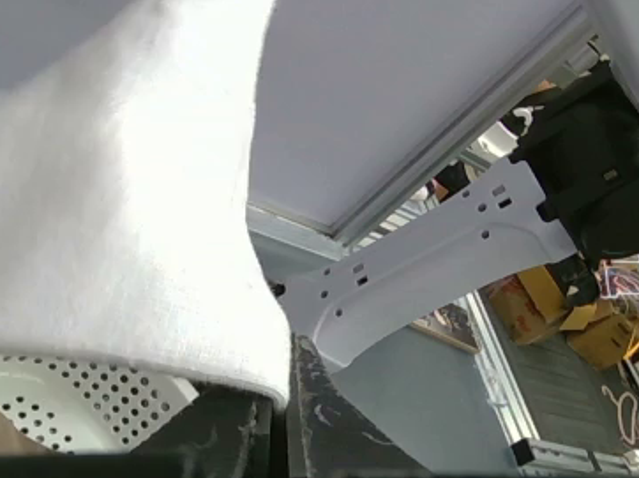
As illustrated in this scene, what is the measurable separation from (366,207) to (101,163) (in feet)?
2.560

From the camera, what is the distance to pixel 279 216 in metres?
0.857

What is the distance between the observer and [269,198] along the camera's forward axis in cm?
85.1

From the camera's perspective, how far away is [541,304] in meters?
2.941

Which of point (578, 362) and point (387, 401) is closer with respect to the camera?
point (387, 401)

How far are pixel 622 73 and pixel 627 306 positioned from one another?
3228 mm

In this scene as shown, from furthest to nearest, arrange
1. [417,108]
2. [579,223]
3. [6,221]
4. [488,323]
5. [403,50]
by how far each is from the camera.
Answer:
[488,323], [417,108], [403,50], [579,223], [6,221]

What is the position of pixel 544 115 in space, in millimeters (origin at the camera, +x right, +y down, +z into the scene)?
(140, -77, 436)

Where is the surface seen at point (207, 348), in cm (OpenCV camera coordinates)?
(-1.6, 1.6, 9.8)

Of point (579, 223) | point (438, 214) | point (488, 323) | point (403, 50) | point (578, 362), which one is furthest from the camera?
point (578, 362)

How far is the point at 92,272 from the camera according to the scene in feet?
0.320

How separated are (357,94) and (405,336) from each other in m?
0.313

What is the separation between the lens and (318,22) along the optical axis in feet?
2.203

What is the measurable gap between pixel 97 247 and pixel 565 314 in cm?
312.1

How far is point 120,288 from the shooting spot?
97 mm

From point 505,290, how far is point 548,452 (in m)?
2.167

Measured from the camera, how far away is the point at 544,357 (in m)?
2.930

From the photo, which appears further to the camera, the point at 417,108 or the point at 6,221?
the point at 417,108

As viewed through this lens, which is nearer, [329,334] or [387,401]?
[329,334]

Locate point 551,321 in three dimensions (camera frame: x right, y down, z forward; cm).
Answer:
(97.5, 35.0, 292.0)

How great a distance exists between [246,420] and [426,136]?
0.762 m

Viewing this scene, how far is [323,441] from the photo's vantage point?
0.283ft

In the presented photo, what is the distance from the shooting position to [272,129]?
76.6 centimetres
